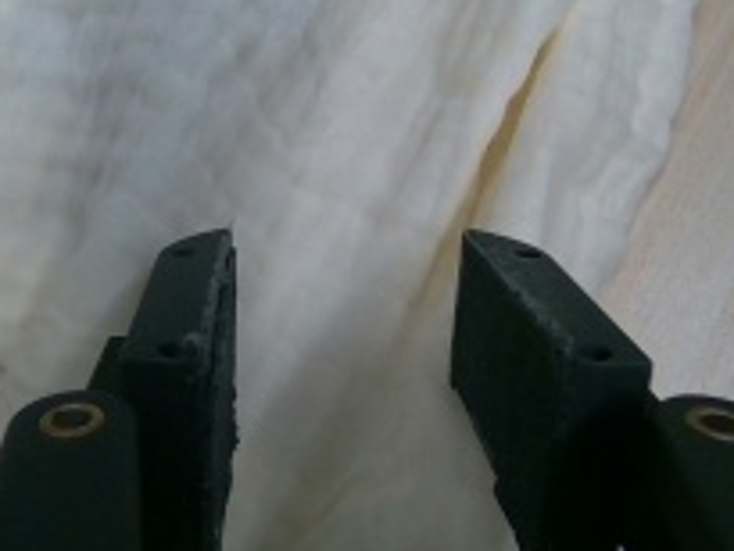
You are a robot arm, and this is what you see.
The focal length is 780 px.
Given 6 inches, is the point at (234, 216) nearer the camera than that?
yep
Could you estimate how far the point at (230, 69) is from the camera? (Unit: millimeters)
118 millimeters
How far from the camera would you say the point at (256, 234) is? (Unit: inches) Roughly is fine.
4 inches
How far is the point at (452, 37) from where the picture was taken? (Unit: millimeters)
137 millimeters
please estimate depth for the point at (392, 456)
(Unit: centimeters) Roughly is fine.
10 centimeters
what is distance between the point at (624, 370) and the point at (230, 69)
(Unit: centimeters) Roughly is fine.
7 centimeters
